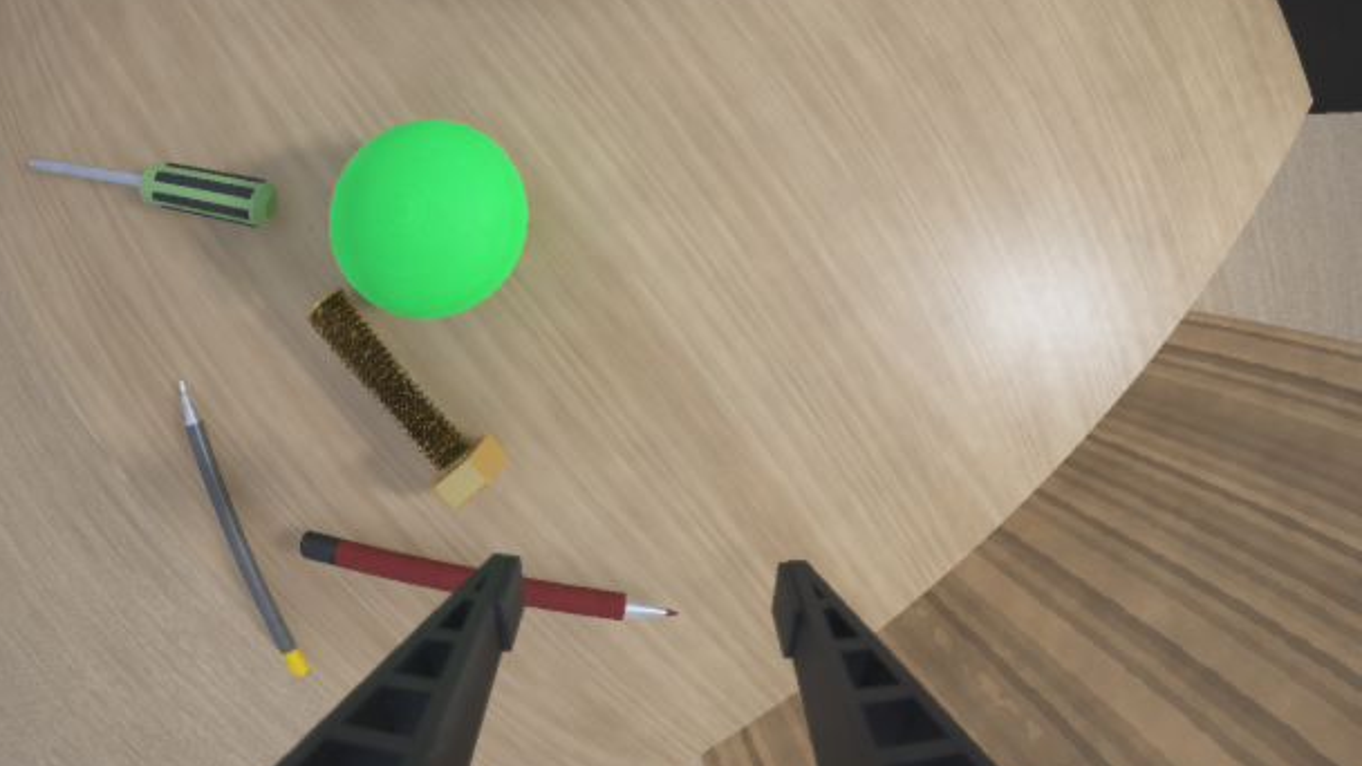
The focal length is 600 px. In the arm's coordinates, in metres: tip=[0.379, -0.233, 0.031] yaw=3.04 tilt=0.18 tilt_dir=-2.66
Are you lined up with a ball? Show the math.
Ball: pixel (428, 218)
Spot straight below the gripper: (613, 453)
Offset right in the image ≈ -0.049 m
Offset up in the image ≈ 0.076 m
Image right, in the arm's axes = (cos(yaw), sin(yaw)) = (cos(3.04), sin(3.04)) = (-0.995, 0.101)
Image up, in the arm's axes = (-sin(yaw), cos(yaw)) = (-0.101, -0.995)
Move = offset right × image right + offset up × image up = -0.049 × (-0.995, 0.101) + 0.076 × (-0.101, -0.995) = (0.041, -0.081) m
New position = tip + move = (0.379, -0.233) + (0.041, -0.081) = (0.420, -0.314) m
Distance to move = √(0.041² + (-0.081)²) = 0.091 m
Lined up (within 0.02 m)? 0.091 ≥ 0.02, so no
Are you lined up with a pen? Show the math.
Pen: pixel (458, 572)
Spot straight below the gripper: (613, 453)
Offset right in the image ≈ -0.057 m
Offset up in the image ≈ -0.042 m
Image right, in the arm's axes = (cos(yaw), sin(yaw)) = (cos(3.04), sin(3.04)) = (-0.995, 0.101)
Image up, in the arm's axes = (-sin(yaw), cos(yaw)) = (-0.101, -0.995)
Move = offset right × image right + offset up × image up = -0.057 × (-0.995, 0.101) + (-0.042) × (-0.101, -0.995) = (0.061, 0.036) m
New position = tip + move = (0.379, -0.233) + (0.061, 0.036) = (0.440, -0.197) m
Distance to move = √(0.061² + 0.036²) = 0.071 m
Lined up (within 0.02 m)? 0.071 ≥ 0.02, so no
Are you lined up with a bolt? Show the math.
Bolt: pixel (408, 406)
Spot straight below the gripper: (613, 453)
Offset right in the image ≈ -0.066 m
Offset up in the image ≈ 0.022 m
Image right, in the arm's axes = (cos(yaw), sin(yaw)) = (cos(3.04), sin(3.04)) = (-0.995, 0.101)
Image up, in the arm's axes = (-sin(yaw), cos(yaw)) = (-0.101, -0.995)
Move = offset right × image right + offset up × image up = -0.066 × (-0.995, 0.101) + 0.022 × (-0.101, -0.995) = (0.063, -0.029) m
New position = tip + move = (0.379, -0.233) + (0.063, -0.029) = (0.442, -0.262) m
Distance to move = √(0.063² + (-0.029)²) = 0.069 m
Lined up (within 0.02 m)? 0.069 ≥ 0.02, so no
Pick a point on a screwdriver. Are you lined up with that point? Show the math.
Screwdriver: pixel (187, 189)
Spot straight below the gripper: (613, 453)
Offset right in the image ≈ -0.149 m
Offset up in the image ≈ 0.097 m
Image right, in the arm's axes = (cos(yaw), sin(yaw)) = (cos(3.04), sin(3.04)) = (-0.995, 0.101)
Image up, in the arm's axes = (-sin(yaw), cos(yaw)) = (-0.101, -0.995)
Move = offset right × image right + offset up × image up = -0.149 × (-0.995, 0.101) + 0.097 × (-0.101, -0.995) = (0.138, -0.112) m
New position = tip + move = (0.379, -0.233) + (0.138, -0.112) = (0.517, -0.345) m
Distance to move = √(0.138² + (-0.112)²) = 0.178 m
Lined up (within 0.02 m)? 0.178 ≥ 0.02, so no
